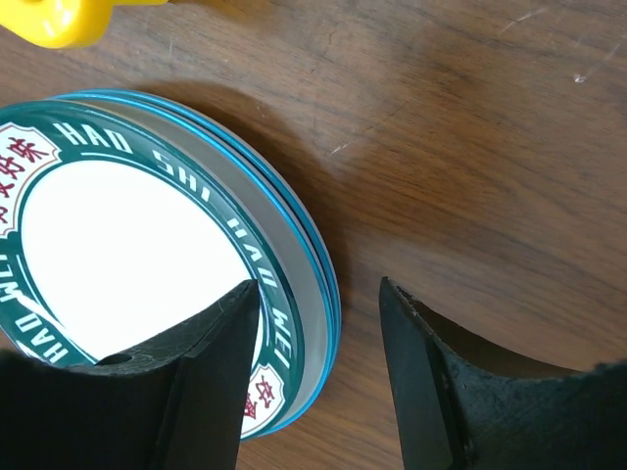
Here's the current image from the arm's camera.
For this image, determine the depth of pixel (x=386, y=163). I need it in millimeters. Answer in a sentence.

Looking through the camera, pixel (x=386, y=163) is about 162 mm away.

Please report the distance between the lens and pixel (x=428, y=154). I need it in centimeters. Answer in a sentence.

The camera is separated from pixel (x=428, y=154) by 15.5 cm.

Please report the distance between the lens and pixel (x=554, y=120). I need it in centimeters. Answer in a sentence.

The camera sees pixel (x=554, y=120) at a depth of 13.6 cm.

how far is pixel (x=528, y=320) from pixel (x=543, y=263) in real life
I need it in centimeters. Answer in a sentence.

Pixel (x=543, y=263) and pixel (x=528, y=320) are 3.0 cm apart.

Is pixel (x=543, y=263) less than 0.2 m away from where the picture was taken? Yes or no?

yes

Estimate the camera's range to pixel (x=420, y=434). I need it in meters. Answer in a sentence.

The distance between the lens and pixel (x=420, y=434) is 0.088 m.

